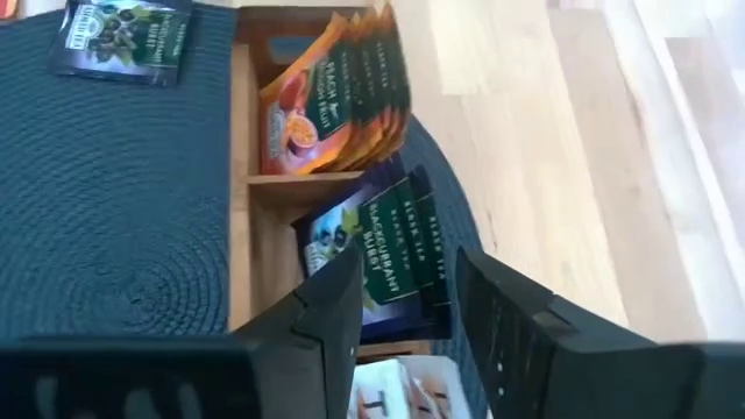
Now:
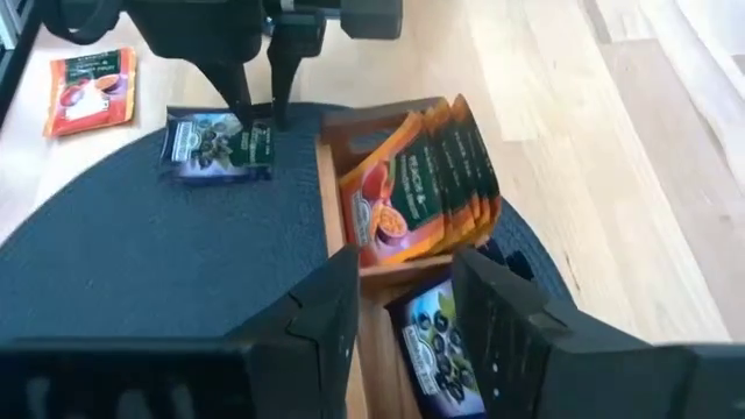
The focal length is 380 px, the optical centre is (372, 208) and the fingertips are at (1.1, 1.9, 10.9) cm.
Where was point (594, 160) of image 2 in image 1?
[527, 124]
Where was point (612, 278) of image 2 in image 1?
[528, 237]
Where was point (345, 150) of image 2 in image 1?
[266, 58]
